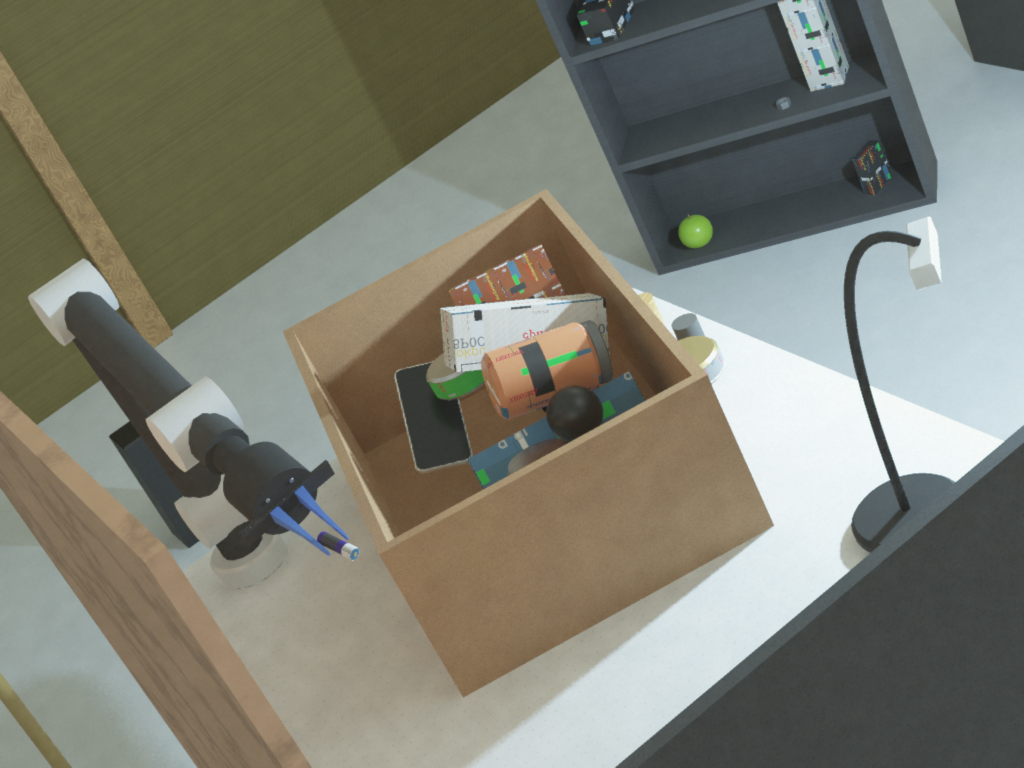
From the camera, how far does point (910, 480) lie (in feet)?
7.023

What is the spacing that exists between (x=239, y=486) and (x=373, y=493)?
28.2 centimetres

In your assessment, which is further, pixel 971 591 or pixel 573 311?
pixel 573 311

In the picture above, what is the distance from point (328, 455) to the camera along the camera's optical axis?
4.216 metres

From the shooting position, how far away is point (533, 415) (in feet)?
8.511

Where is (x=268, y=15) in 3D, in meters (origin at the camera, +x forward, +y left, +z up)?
(4.965, 0.619, 0.937)

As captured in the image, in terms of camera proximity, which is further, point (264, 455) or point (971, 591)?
point (264, 455)

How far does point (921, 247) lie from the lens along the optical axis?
1905mm

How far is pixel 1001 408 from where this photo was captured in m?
3.399

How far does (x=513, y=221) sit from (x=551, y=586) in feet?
2.073

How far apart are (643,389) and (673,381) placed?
25.6 cm

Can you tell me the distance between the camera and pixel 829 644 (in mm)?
1894

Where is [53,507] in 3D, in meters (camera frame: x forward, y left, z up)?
(1.932, 0.453, -0.122)

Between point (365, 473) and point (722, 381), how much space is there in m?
0.466

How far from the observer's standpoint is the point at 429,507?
2.519m

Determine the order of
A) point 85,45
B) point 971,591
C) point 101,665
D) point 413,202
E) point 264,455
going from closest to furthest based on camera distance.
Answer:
point 971,591 → point 264,455 → point 101,665 → point 85,45 → point 413,202

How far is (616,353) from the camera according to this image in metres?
2.634

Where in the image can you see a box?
(512,324)
